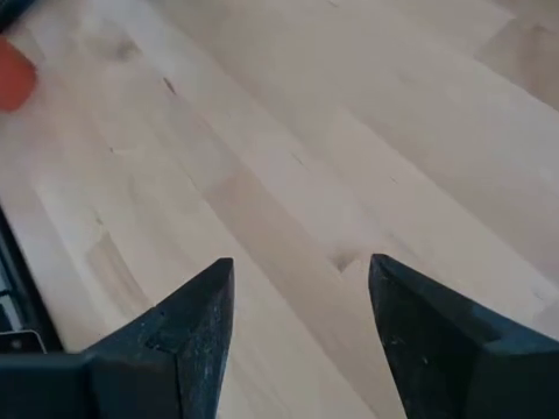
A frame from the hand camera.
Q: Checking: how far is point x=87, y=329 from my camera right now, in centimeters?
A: 33.7 cm
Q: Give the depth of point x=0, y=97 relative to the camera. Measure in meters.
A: 0.435 m
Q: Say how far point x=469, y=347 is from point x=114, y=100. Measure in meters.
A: 0.430 m
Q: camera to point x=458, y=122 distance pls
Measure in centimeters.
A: 28.9 cm
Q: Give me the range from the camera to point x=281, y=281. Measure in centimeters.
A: 29.5 cm
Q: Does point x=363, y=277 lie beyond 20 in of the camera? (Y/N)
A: N
